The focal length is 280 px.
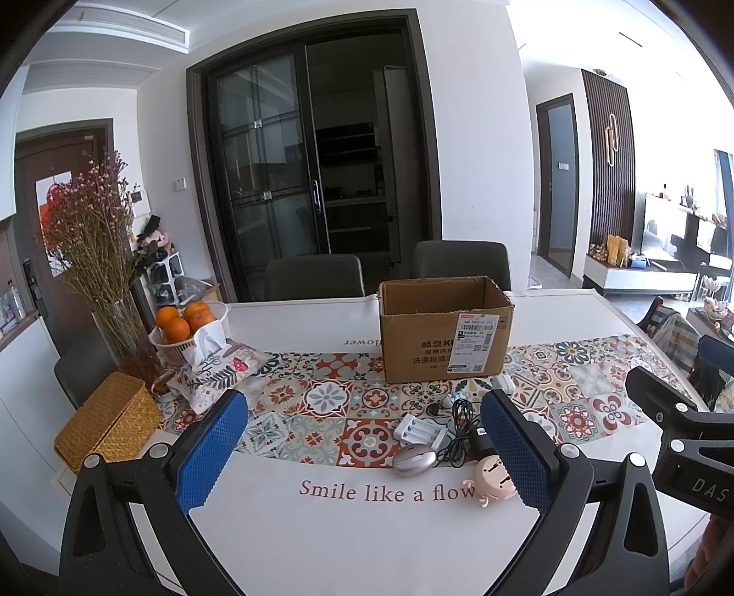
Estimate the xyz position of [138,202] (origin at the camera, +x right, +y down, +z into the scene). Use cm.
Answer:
(-173.2, -84.1, 152.6)

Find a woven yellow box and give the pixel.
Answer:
[108, 422]

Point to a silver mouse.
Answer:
[413, 460]

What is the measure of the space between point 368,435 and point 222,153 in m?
1.956

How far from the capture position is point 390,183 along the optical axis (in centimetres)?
170.0

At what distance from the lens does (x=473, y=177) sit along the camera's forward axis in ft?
4.570

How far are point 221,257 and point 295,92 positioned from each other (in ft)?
4.141

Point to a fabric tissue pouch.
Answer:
(214, 374)

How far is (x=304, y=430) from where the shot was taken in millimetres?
446

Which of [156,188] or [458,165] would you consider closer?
[458,165]

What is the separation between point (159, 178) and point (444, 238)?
82.59 inches

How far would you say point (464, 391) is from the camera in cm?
48.7

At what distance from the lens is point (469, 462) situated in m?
0.354

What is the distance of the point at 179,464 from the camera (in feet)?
0.200

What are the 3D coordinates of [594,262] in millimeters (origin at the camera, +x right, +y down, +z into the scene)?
(2205, -469, 2005)

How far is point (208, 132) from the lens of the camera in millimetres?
1449

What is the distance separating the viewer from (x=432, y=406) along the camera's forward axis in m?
0.455

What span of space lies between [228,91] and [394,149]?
123.2 cm

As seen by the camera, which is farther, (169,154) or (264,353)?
(169,154)

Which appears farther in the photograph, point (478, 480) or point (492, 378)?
point (492, 378)
